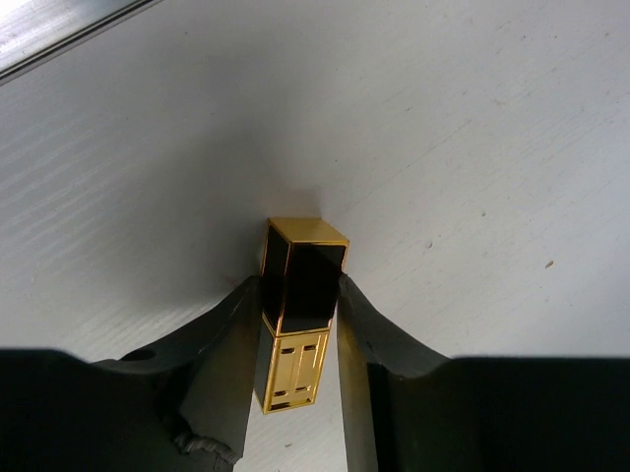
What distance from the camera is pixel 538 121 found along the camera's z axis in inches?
7.15

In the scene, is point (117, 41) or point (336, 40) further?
point (336, 40)

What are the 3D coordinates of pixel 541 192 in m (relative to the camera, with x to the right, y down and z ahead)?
(0.120, -0.026, 0.203)

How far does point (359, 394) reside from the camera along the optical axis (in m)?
0.07

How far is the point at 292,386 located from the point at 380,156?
9.6 centimetres

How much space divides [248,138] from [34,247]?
0.07 metres

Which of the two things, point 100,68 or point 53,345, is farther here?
point 53,345

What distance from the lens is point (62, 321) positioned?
0.12 m

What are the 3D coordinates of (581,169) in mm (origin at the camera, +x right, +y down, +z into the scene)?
(146, -40, 210)

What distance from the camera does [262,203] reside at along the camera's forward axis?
5.45 inches

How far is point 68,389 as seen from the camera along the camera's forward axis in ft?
0.12

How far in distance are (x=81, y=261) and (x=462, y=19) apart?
15.9 cm

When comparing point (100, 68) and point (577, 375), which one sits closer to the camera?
point (577, 375)

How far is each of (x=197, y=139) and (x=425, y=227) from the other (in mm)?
107

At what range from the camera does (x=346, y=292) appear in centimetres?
12.2

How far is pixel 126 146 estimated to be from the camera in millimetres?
114

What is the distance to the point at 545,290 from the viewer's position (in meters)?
0.24

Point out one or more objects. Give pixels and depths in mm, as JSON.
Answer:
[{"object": "gold lipstick tube", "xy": [307, 266], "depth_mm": 131}, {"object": "small gold-and-black square lipstick tube", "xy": [300, 296], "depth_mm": 134}, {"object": "white worktop", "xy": [472, 147], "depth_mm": 171}]
